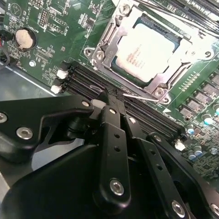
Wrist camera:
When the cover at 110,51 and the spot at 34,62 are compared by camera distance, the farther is the spot at 34,62.
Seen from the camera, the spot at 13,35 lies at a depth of 7.5 in.
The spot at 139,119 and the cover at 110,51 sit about 3.3 in from each other.
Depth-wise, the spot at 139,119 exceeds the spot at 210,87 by 1.5 in.
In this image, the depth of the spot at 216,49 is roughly 6.3 in.
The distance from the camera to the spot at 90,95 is 8.1 in.
